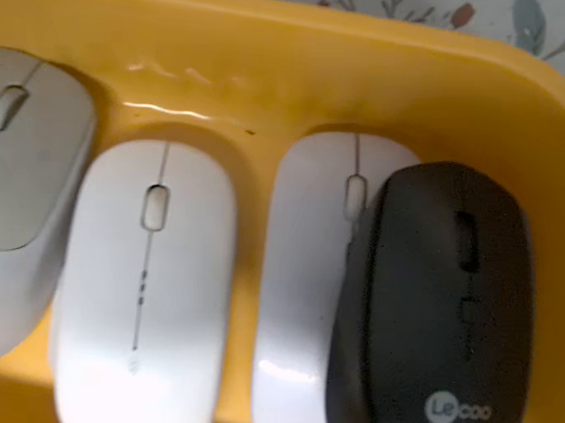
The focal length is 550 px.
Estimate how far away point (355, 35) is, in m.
0.15
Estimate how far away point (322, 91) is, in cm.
18.2
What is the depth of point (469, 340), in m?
0.16
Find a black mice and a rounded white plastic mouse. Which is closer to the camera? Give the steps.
Black mice: at (431, 341), depth ≈ 16.1 cm
Rounded white plastic mouse: at (333, 173), depth ≈ 19.4 cm
Depths: 16.1 < 19.4
Closer: black mice
